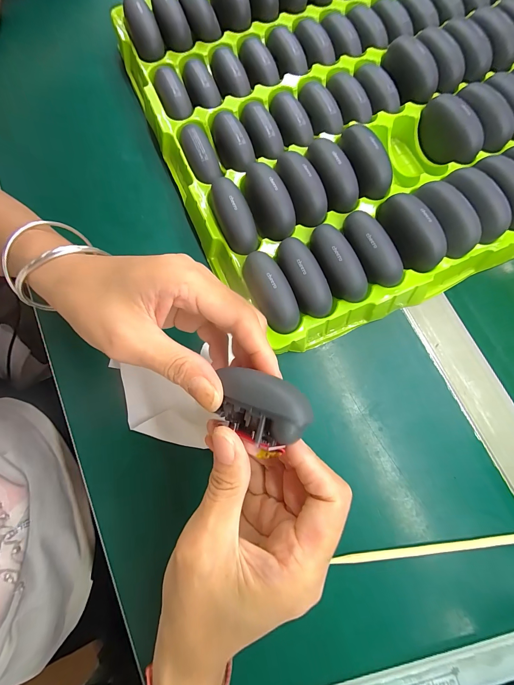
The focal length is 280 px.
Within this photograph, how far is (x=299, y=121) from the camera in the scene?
0.251m

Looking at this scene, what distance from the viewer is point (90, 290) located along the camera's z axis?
145mm

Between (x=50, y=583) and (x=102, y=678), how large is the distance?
66.5 centimetres

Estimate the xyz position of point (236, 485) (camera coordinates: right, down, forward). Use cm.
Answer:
(-1.0, 6.8, 13.4)

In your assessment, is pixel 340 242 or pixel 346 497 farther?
pixel 340 242

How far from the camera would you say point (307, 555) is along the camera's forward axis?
12.3cm

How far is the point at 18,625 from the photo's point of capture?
0.890ft

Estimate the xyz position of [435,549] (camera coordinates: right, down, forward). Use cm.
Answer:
(13.1, 15.2, 20.7)

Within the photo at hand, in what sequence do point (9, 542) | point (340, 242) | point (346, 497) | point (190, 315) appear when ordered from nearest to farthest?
point (346, 497), point (190, 315), point (340, 242), point (9, 542)

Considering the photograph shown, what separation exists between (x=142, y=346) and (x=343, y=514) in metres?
0.124

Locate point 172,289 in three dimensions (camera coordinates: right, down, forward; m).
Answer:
(-0.043, -0.027, 0.142)

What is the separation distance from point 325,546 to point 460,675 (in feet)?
0.589

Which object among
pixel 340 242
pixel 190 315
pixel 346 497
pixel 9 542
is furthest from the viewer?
pixel 9 542

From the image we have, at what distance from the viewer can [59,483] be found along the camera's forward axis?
33.1cm

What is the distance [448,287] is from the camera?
25.0 centimetres

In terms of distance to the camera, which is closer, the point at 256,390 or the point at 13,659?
the point at 256,390

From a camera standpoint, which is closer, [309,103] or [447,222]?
[447,222]

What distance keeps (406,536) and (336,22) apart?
0.467 m

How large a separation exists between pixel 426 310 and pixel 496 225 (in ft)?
0.271

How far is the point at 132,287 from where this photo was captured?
144mm

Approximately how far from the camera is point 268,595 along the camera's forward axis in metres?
0.120

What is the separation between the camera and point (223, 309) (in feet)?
0.484

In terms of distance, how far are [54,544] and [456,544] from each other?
15.04 inches
